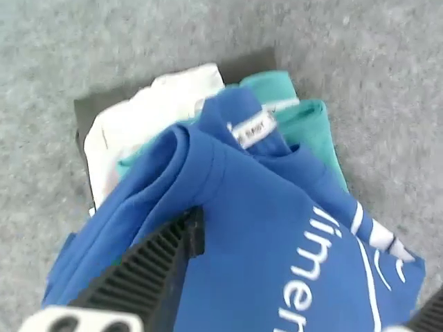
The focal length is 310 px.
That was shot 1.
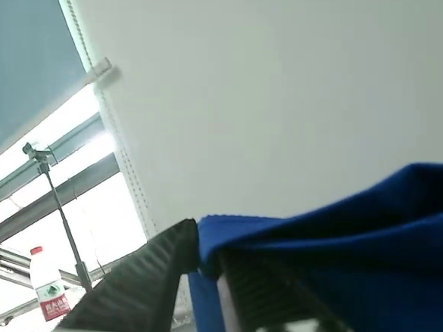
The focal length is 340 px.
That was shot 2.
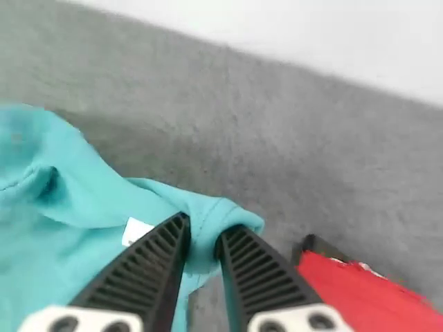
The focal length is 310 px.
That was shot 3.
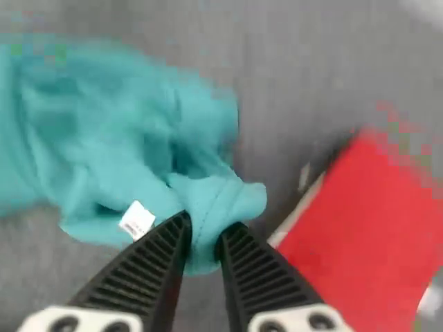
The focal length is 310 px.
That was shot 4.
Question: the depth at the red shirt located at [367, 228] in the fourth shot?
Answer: 0.255 metres from the camera.

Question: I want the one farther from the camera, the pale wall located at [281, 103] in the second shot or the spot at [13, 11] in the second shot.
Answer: My answer is the spot at [13, 11] in the second shot.

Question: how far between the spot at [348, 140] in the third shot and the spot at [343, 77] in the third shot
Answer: Best guess: 0.090 metres.

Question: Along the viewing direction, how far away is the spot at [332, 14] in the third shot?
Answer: Somewhere near 0.348 metres.

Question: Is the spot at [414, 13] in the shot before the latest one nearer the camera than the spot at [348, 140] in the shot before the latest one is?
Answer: yes

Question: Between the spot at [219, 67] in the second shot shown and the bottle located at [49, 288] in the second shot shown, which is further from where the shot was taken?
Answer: The bottle located at [49, 288] in the second shot shown is farther.

